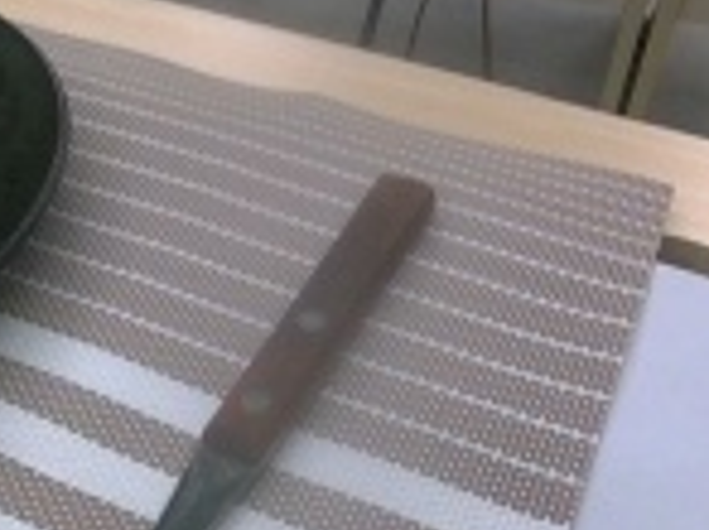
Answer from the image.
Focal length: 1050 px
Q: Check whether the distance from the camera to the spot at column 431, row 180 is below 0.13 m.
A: No
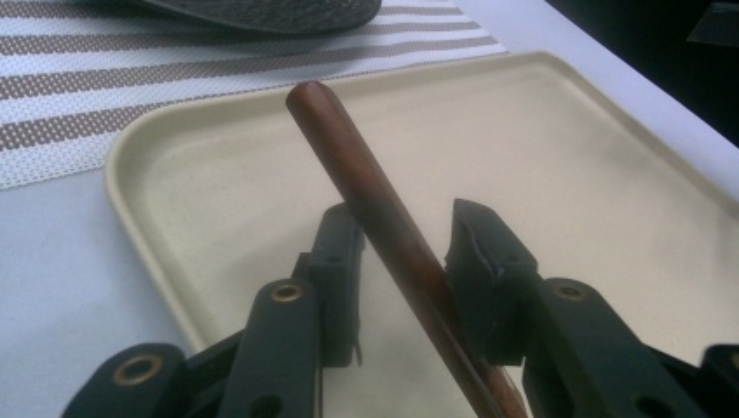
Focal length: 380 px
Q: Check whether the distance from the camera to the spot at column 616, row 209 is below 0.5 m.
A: Yes
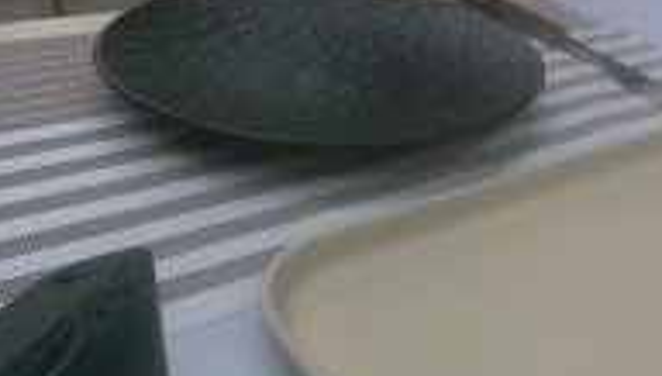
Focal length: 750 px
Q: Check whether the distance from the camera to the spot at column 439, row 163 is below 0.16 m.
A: No
